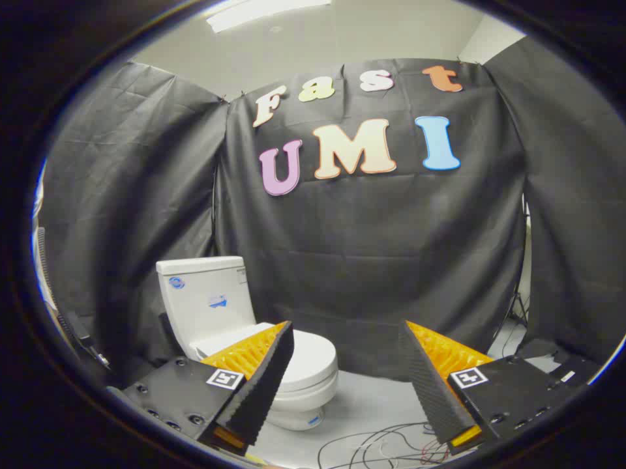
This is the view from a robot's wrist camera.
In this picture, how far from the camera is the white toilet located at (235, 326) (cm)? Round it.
66 cm.
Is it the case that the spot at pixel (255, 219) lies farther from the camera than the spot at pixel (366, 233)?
Yep.
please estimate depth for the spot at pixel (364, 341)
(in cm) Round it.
83 cm.
